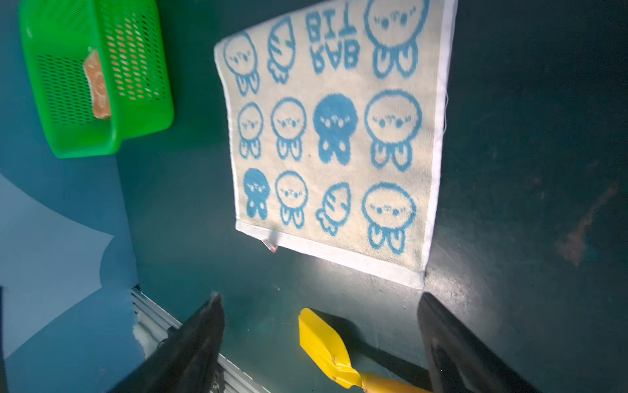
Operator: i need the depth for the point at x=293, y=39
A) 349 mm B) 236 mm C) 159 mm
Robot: B)
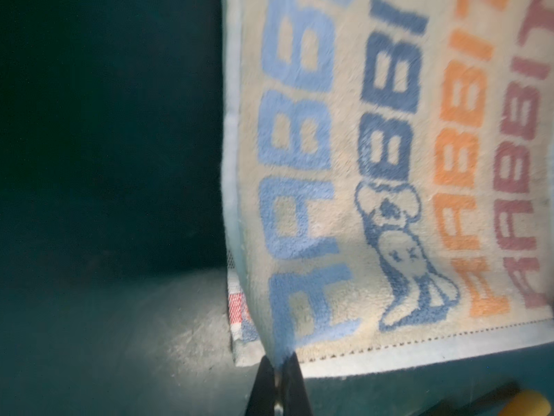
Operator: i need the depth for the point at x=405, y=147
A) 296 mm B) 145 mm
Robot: B)
